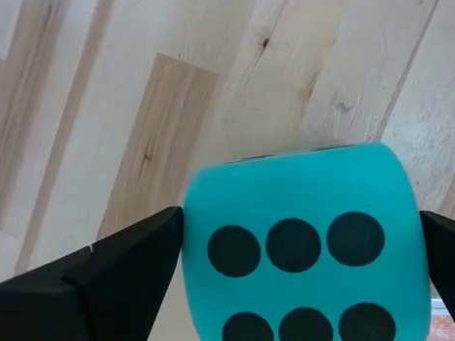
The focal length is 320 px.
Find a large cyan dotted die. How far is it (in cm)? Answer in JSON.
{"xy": [304, 254], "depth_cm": 9.9}
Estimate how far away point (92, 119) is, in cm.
18.5
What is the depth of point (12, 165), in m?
0.191
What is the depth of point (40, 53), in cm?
18.4
